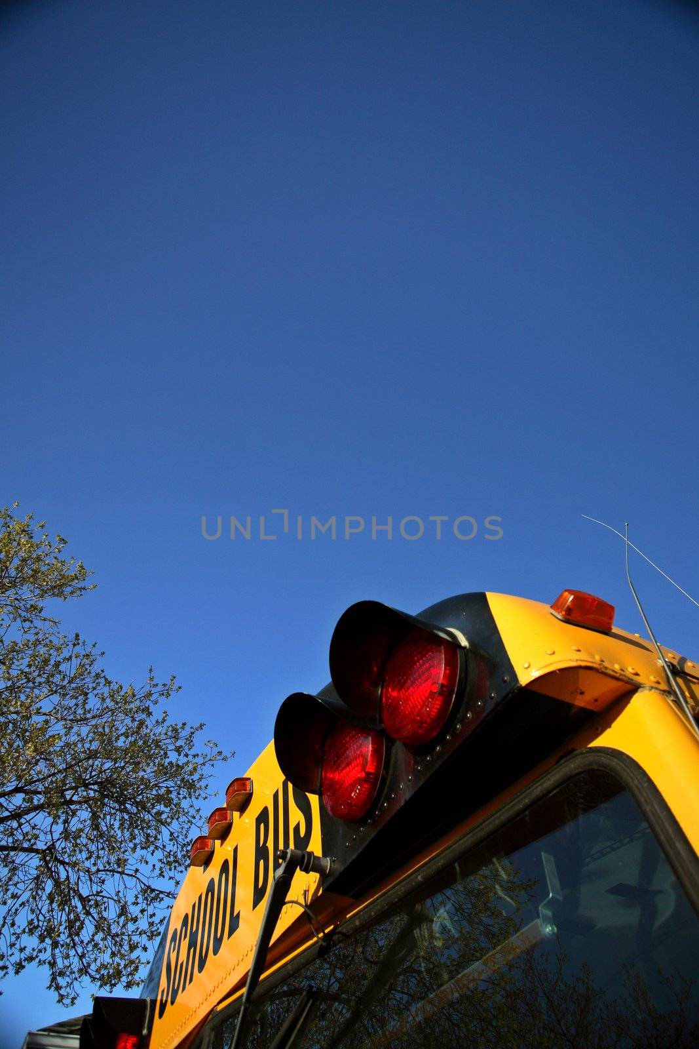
Please, the length of the red stop lamp located at 419,687?

approx. 0.2m

